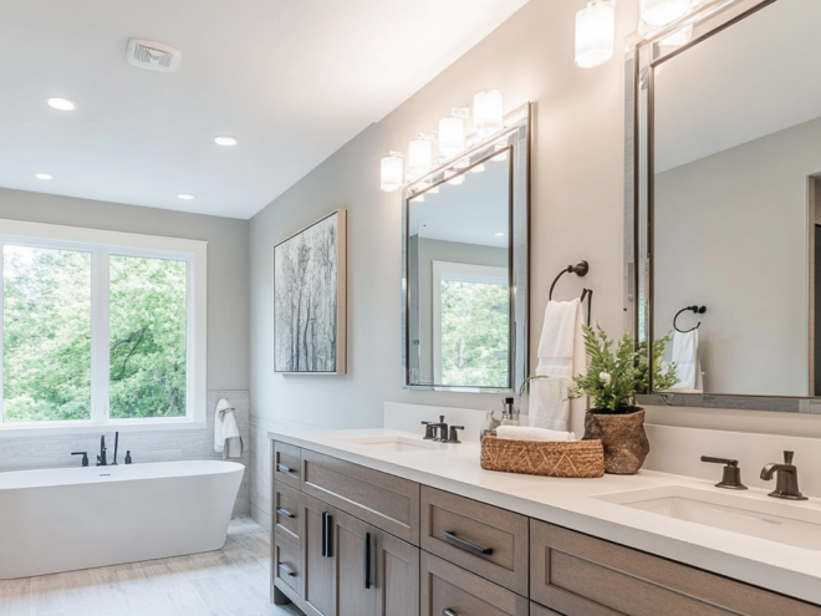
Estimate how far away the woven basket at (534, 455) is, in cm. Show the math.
Endpoints: (480, 453), (603, 460)
Physical span ≈ 33.7 cm
Span in pixels = sqrt((603 - 480)^2 + (460 - 453)^2) = 123 px
Focal length ≈ 600 px
Depth = focal length * physical span / span in pixels = 600 * 33.7 / 123 = 164.4 cm
